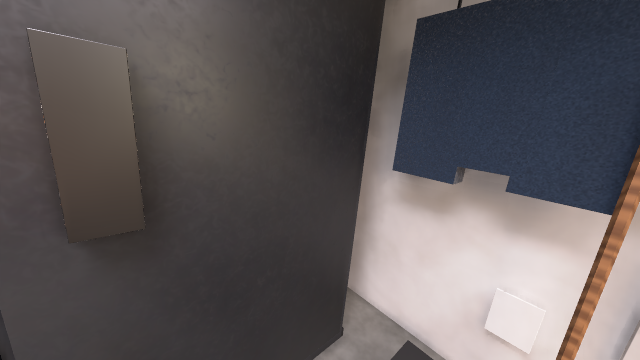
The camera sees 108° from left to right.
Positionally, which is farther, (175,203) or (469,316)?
(469,316)

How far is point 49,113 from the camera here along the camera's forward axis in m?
0.430

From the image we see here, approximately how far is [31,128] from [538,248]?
1.714 metres

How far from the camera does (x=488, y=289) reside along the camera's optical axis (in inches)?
48.37

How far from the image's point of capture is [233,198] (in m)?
0.780

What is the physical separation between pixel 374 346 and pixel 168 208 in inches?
58.26

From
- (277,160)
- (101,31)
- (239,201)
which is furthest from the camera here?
(277,160)

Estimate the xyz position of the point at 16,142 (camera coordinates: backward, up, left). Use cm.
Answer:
(-45.3, 7.2, 58.3)

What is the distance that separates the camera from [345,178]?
1.145 m

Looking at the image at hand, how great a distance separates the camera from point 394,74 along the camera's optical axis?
1487 mm

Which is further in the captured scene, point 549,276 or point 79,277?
point 549,276

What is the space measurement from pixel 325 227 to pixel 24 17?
1.041 metres

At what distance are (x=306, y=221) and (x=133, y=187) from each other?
0.639 metres

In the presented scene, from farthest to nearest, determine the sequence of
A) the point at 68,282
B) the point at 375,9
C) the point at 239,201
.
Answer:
the point at 375,9
the point at 239,201
the point at 68,282

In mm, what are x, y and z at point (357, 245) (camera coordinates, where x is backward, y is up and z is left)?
(-1866, -518, -296)

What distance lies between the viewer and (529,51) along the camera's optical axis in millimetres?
802

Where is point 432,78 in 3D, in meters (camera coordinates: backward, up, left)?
(-1.041, 0.448, -0.496)

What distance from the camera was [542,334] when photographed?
3.566 feet

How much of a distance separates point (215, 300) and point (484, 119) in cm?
120.3

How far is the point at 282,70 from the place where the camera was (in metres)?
0.788

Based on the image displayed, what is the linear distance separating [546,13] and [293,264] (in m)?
1.279

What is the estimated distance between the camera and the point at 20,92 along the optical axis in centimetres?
44.2

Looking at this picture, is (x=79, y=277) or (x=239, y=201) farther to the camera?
(x=239, y=201)
